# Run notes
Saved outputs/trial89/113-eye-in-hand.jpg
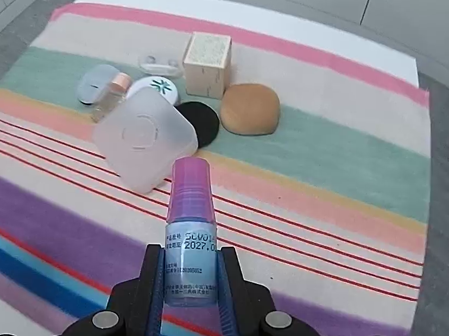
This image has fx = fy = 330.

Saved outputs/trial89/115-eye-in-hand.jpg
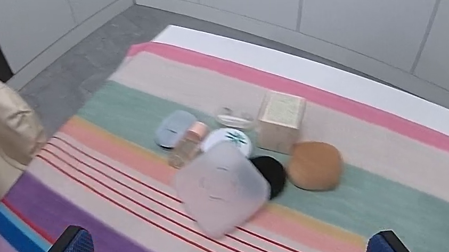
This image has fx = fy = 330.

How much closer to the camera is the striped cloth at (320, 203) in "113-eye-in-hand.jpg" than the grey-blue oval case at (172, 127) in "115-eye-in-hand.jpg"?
109 mm.
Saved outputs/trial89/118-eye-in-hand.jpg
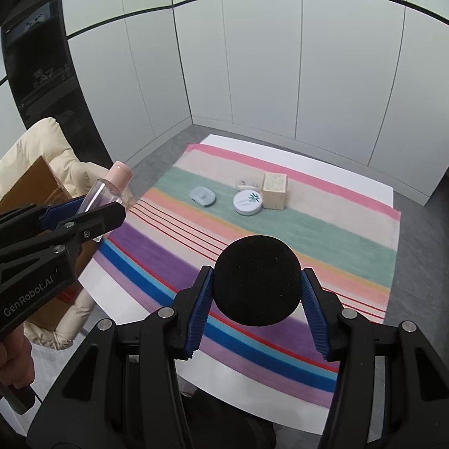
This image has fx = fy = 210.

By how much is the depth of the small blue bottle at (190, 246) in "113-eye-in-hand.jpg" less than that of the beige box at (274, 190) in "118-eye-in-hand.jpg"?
268 mm.
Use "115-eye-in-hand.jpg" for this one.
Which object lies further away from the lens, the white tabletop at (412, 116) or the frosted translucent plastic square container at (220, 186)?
The white tabletop.
